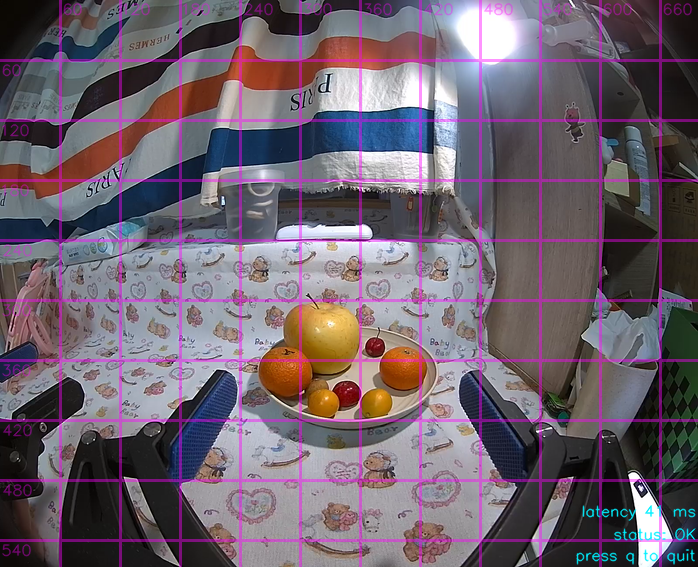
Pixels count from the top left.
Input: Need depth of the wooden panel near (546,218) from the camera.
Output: Around 26 cm
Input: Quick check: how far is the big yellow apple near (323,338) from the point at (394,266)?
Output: Around 17 cm
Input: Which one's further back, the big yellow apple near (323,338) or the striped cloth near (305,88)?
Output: The striped cloth
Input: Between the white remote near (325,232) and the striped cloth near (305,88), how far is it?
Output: Around 26 cm
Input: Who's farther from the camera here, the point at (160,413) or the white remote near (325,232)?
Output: The white remote near (325,232)
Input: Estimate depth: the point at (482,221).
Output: Around 40 cm
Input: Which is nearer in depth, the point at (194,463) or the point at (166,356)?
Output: The point at (194,463)
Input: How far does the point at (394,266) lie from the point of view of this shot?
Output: Around 38 cm
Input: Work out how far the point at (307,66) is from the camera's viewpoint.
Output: Around 33 cm
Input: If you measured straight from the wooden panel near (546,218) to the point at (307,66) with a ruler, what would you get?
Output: Around 43 cm
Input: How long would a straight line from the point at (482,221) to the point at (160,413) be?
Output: Around 52 cm
